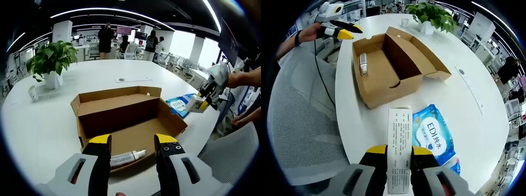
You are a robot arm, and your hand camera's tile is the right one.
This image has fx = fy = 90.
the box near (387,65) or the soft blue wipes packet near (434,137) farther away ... the box
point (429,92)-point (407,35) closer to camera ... point (429,92)
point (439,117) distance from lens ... 22 cm
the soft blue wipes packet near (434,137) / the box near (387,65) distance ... 30 cm
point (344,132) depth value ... 22 cm
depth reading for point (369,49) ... 33 cm
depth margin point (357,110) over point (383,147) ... 16 cm
